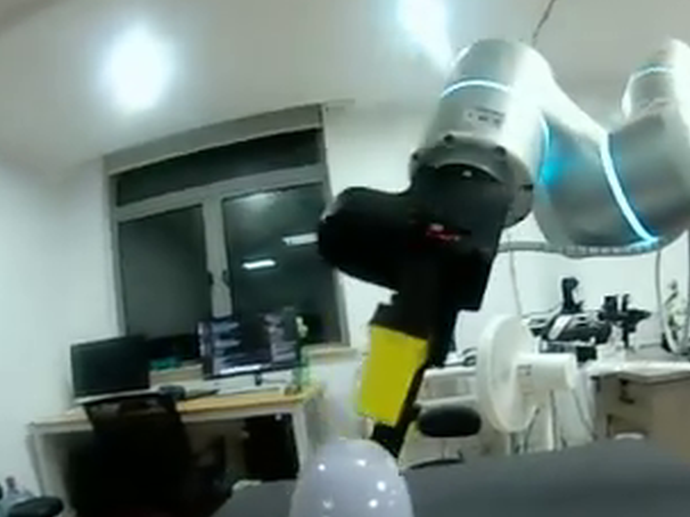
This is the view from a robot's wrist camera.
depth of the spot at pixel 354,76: 2.77 m
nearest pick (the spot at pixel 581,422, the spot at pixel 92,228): the spot at pixel 581,422
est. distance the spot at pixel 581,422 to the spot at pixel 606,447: 1.90 m
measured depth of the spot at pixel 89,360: 2.59 m
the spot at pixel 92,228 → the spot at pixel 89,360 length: 1.09 m
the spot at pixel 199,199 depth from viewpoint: 3.26 m
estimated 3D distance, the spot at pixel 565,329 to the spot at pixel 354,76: 1.90 m
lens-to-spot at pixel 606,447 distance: 0.63 m
